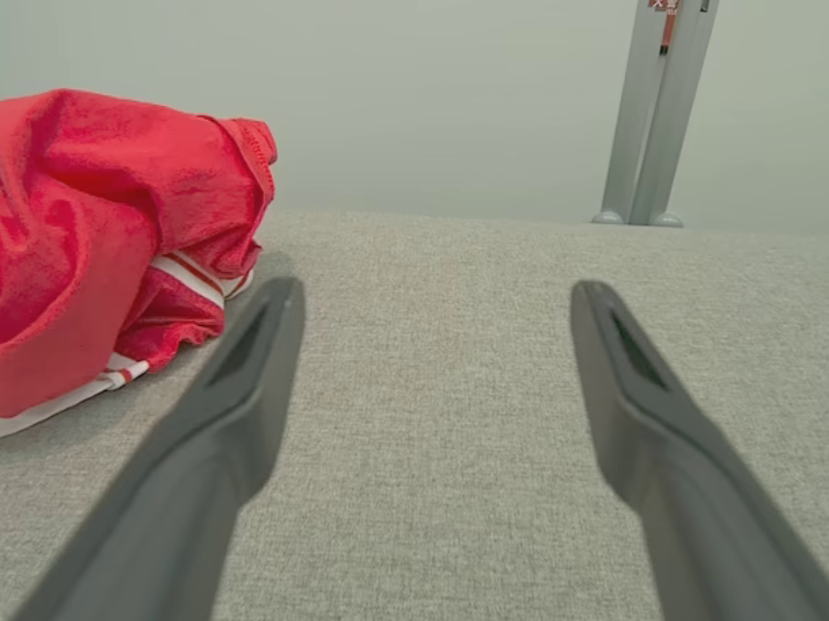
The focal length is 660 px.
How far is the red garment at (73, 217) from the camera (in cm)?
28.0
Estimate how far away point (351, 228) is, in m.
0.440
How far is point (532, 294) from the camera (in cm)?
36.6
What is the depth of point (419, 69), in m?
0.698
